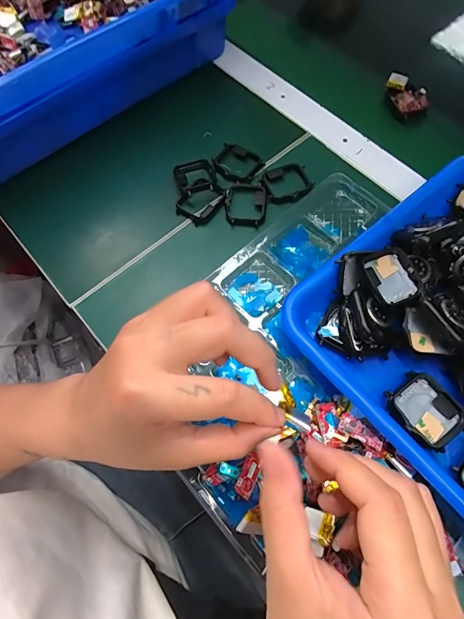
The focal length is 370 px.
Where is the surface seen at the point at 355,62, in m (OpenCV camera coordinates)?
(0.451, -0.905, 1.337)

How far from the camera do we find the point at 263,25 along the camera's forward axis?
1.259 meters

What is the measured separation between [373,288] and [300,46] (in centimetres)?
142.4

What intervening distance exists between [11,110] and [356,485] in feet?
1.196

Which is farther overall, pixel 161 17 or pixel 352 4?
pixel 352 4

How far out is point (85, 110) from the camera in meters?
0.359

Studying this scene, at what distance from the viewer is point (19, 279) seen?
81.4 centimetres

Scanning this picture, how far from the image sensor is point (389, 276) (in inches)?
10.73

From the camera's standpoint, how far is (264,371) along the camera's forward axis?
17.7 cm

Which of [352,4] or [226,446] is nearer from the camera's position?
[226,446]

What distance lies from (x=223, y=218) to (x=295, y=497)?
252mm

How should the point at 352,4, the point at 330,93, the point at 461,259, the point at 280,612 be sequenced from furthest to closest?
1. the point at 330,93
2. the point at 352,4
3. the point at 461,259
4. the point at 280,612

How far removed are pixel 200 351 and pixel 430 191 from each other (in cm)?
25.4

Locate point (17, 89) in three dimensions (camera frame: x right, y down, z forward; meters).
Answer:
(-0.167, -0.171, 0.285)

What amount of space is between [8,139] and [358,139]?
334mm

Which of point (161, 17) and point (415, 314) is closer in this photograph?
point (415, 314)

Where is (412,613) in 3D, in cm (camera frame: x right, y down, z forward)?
(6.2, 10.3, 12.4)

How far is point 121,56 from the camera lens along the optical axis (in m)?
0.335

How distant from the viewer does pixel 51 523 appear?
26.1 cm

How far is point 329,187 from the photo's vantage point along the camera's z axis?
0.344 meters

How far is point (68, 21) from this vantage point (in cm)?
37.4

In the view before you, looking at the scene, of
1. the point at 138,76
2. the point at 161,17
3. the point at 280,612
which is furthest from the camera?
the point at 138,76
